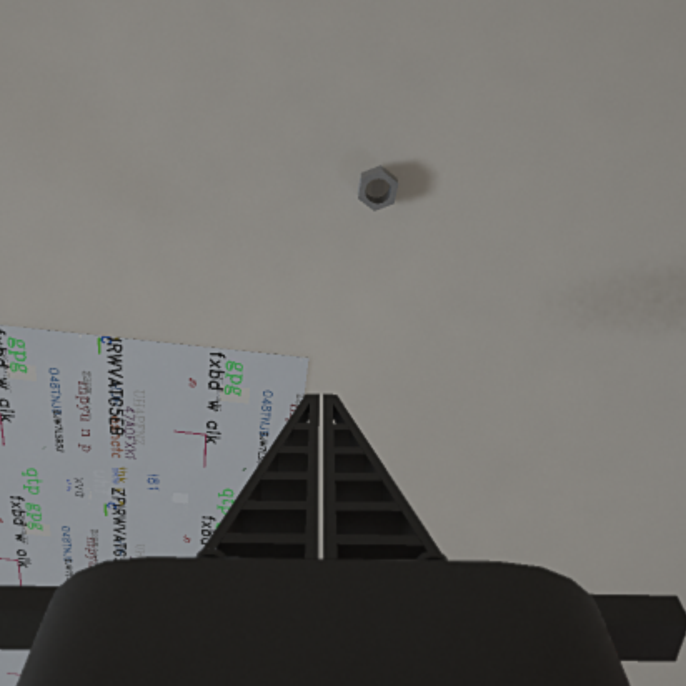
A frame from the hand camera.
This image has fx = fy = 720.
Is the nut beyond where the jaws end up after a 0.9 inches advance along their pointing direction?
Yep
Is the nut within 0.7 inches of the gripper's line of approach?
Nope
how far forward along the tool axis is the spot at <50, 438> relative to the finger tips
Looks like 1.6 inches.
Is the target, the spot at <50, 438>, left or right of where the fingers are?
I'd say left.
